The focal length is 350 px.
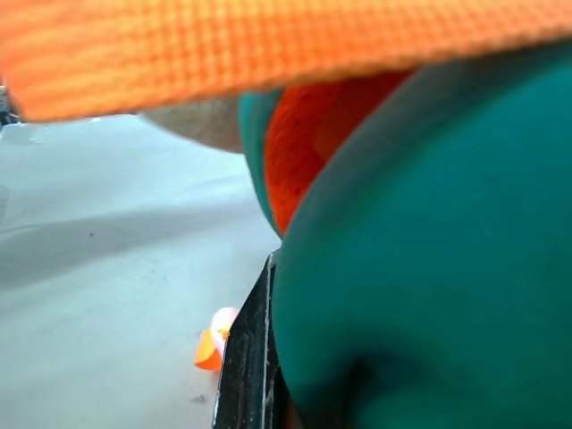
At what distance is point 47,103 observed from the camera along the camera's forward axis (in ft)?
0.128

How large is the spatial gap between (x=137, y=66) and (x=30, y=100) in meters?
0.013

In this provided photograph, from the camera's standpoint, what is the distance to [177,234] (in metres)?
0.367

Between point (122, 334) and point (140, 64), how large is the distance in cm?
27.7

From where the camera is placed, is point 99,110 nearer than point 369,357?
Yes

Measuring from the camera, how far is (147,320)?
0.281m

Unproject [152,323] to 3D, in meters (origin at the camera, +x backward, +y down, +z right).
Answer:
(-0.278, 0.087, -0.102)

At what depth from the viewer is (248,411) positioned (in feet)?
0.198

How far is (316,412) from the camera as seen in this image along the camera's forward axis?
0.064m

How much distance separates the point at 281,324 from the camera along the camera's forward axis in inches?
2.37

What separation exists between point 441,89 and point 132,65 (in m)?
0.038

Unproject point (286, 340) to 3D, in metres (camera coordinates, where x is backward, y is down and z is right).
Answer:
(-0.060, 0.022, 0.001)

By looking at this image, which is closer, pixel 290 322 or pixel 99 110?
pixel 99 110

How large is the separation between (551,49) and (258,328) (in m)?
0.062

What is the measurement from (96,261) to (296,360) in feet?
1.069

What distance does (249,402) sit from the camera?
6.1 cm

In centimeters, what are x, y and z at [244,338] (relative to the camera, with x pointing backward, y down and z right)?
(-7.1, 2.5, -0.7)

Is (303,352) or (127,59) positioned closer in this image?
(127,59)

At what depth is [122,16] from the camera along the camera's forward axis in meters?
0.040

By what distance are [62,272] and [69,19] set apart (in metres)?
0.340

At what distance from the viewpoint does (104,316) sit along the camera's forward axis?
11.11 inches
